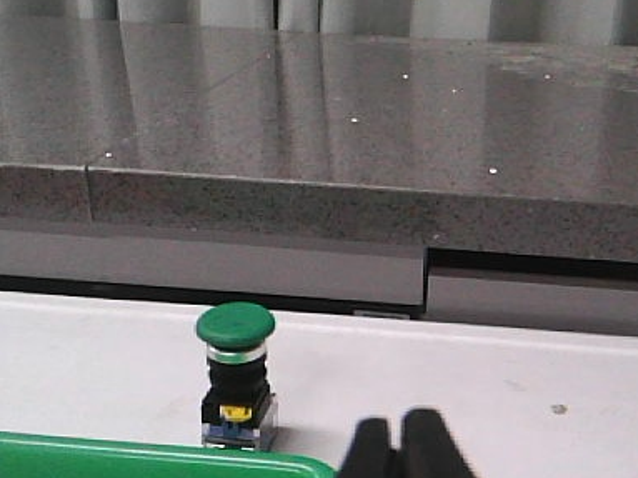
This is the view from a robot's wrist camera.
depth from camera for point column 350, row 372 499 millimetres
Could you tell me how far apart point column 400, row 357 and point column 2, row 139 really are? 326 millimetres
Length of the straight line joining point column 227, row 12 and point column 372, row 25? 179 millimetres
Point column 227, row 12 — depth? 1025 millimetres
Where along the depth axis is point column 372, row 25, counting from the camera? 994 millimetres
